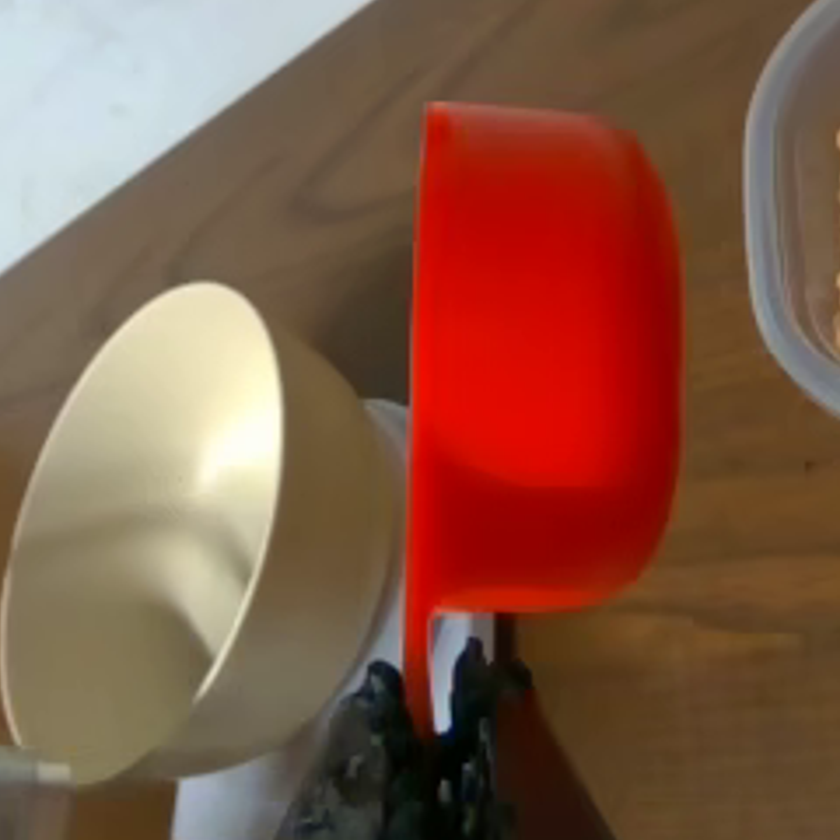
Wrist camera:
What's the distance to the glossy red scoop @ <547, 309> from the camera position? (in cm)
approximately 8.9 centimeters
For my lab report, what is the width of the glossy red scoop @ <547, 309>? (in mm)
approximately 22 millimeters
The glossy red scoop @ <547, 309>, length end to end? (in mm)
approximately 42 millimeters
